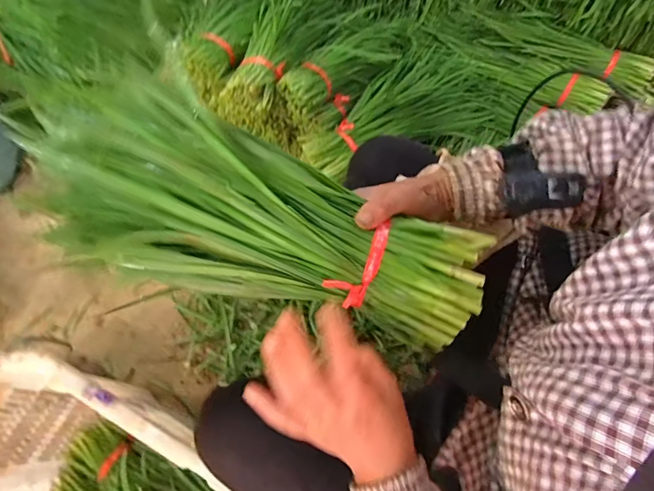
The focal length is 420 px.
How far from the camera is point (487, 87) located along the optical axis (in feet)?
3.142

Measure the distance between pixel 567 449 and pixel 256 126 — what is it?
78.3cm

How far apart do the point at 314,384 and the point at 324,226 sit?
128 mm

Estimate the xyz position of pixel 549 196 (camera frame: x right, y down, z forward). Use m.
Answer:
(0.193, -0.042, 0.363)

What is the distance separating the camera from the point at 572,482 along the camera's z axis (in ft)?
0.817

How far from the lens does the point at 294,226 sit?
0.343m

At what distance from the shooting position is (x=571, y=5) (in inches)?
36.73

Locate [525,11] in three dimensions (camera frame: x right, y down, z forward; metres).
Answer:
(0.474, -0.558, 1.003)

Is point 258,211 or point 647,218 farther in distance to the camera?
point 258,211

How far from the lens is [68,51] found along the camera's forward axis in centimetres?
107.8

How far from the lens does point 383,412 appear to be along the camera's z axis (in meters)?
0.317

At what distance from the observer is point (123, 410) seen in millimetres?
549

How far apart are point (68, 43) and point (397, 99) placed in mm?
853

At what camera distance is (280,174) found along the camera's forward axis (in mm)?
357

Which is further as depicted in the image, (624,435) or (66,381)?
(66,381)

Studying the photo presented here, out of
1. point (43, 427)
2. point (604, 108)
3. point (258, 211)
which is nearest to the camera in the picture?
point (258, 211)

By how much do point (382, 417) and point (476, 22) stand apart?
103.8 centimetres

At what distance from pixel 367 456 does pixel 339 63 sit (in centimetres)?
76.5

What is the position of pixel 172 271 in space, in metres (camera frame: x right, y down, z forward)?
(-0.128, 0.021, 0.348)

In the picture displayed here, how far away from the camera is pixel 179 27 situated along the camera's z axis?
1176mm

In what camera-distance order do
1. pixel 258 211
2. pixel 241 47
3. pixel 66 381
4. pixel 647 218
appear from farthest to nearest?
pixel 241 47 > pixel 66 381 > pixel 258 211 > pixel 647 218

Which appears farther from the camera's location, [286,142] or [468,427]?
[286,142]

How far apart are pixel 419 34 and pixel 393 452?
1.109m
